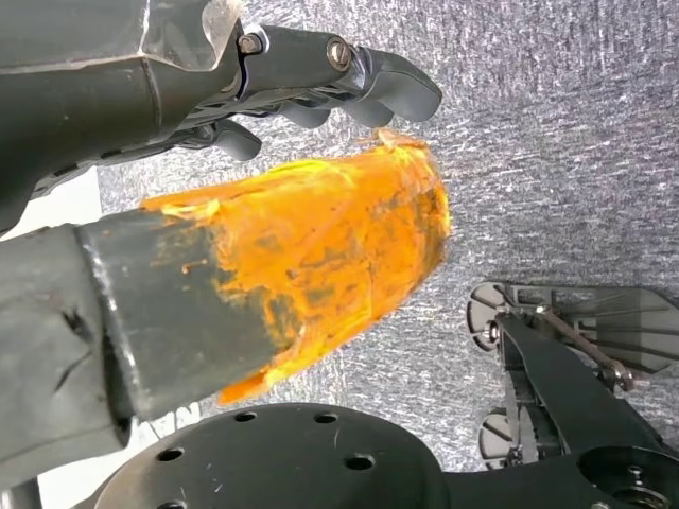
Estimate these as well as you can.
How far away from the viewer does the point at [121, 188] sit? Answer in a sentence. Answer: I'd estimate 116.6cm.
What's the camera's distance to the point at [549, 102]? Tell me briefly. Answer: Roughly 55.4cm from the viewpoint.
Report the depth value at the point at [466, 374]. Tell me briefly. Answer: Around 67.3cm.
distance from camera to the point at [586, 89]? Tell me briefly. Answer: Looks like 53.0cm.
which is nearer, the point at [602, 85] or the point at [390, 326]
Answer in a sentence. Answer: That would be the point at [602, 85].
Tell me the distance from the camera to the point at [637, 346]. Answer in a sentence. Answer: It's roughly 51.4cm from the lens.
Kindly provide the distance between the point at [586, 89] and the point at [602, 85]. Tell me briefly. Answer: Around 1.6cm, point to point.
